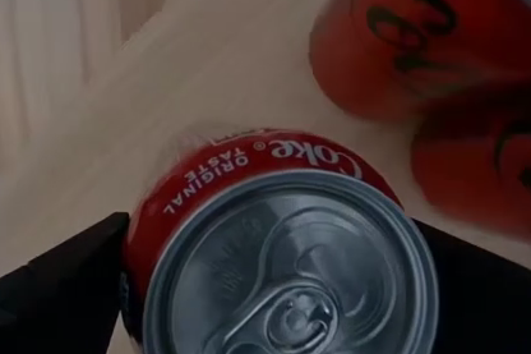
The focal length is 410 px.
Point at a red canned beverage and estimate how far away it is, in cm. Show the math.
Pixel: (278, 280)
Edge pixels: (124, 259), (430, 259)
Size in the image = 430 − 124 = 306 px
True size ≈ 5.8 cm
Distance from the camera = focal length × true size / size in the image = 410 × 5.8 / 306 = 7.8 cm
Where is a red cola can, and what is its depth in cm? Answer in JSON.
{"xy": [471, 13], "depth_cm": 8.7}
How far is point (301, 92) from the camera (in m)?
0.200
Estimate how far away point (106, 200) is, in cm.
19.9
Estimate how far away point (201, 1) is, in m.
0.199
